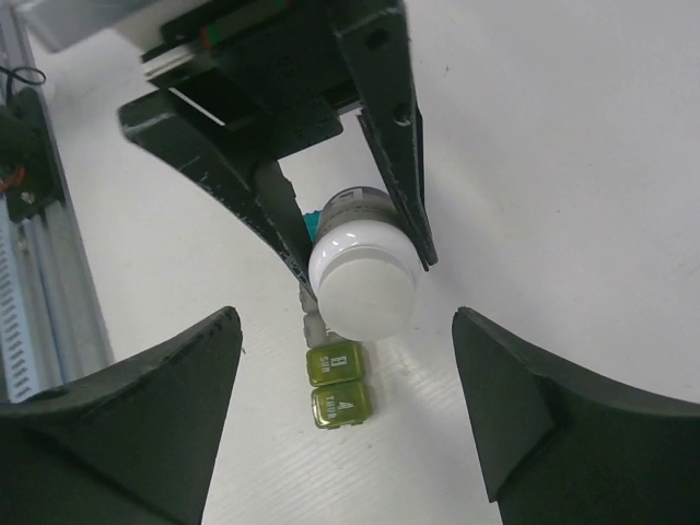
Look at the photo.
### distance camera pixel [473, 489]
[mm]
287

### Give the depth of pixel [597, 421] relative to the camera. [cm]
6.3

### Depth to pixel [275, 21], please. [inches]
5.0

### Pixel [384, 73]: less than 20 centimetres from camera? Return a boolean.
True

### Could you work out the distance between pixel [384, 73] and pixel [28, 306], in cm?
48.9

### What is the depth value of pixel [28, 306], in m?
0.454

